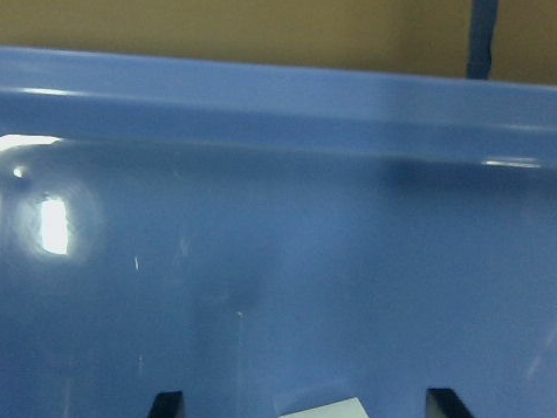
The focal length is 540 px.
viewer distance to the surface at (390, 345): 8.2 inches
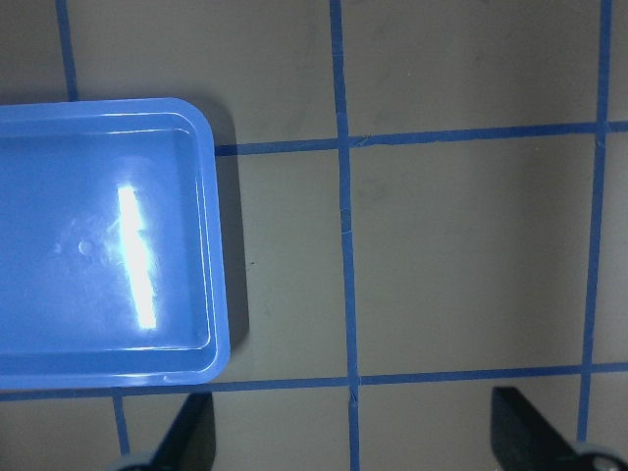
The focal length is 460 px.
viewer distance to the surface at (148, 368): 17.5 inches
